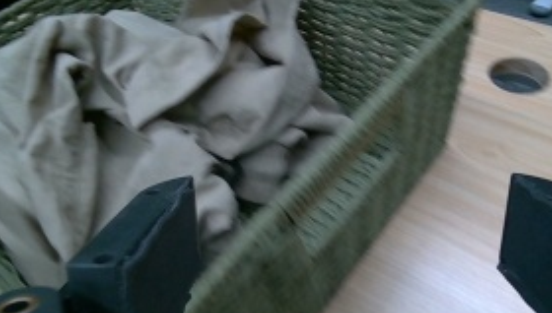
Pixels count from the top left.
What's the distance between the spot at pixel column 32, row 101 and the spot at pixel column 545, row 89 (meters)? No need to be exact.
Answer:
They're about 0.38 m apart.
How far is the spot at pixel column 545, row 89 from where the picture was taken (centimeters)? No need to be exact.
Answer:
I'd say 35 cm.
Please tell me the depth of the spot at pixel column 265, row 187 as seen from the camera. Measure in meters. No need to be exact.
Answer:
Around 0.29 m.
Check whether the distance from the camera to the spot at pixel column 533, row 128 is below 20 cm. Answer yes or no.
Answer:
No.
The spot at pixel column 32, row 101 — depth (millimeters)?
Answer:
Roughly 276 mm.
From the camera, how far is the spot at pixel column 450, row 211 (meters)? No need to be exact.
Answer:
The depth is 0.28 m.
